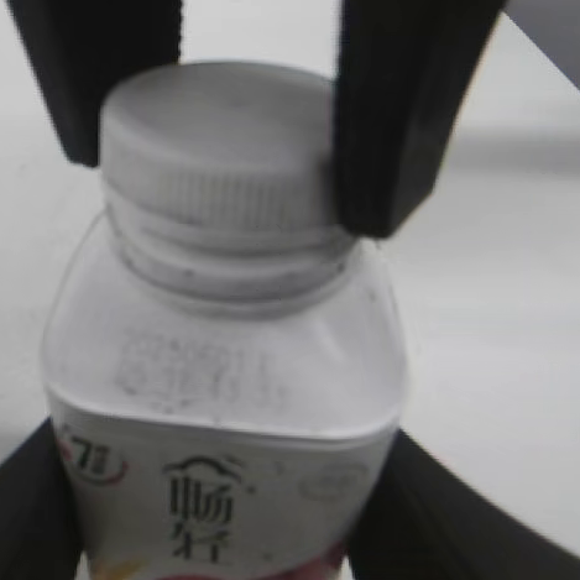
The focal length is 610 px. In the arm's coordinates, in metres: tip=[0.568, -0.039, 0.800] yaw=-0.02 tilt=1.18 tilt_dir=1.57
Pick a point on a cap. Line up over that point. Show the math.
Cap: at (221, 147)
Where the gripper would land: (215, 442)
Error right in the picture ≈ 0.003 m
Error up in the picture ≈ 0.000 m
Picture right, in the arm's axes = (cos(yaw), sin(yaw)) = (cos(-0.02), sin(-0.02)) = (1.000, -0.020)
Picture up, in the arm's axes = (-sin(yaw), cos(yaw)) = (0.020, 1.000)
Move = error right * picture right + error up * picture up = 0.003 * (1.000, -0.020) + 0.000 * (0.020, 1.000) = (0.003, 0.000) m
Target = tip + move = (0.568, -0.039) + (0.003, 0.000) = (0.571, -0.039) m
Length of the move = sqrt(0.003^2 + 0.000^2) = 0.003 m
Lined up already (within 0.02 m)? 0.003 < 0.02, so yes
